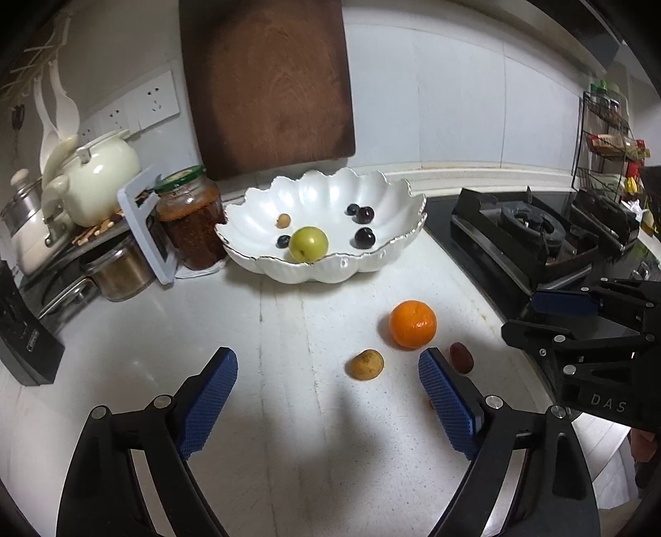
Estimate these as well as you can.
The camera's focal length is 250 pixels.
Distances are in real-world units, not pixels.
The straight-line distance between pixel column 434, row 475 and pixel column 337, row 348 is 14.8 cm.
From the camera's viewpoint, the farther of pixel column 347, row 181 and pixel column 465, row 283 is pixel column 347, row 181.
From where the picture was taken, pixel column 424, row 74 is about 34.7 cm away.
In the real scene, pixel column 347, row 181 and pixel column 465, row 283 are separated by 27.4 cm, point to point.
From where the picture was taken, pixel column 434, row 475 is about 13.5 cm away.
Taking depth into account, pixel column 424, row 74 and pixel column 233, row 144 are 39.0 cm apart.
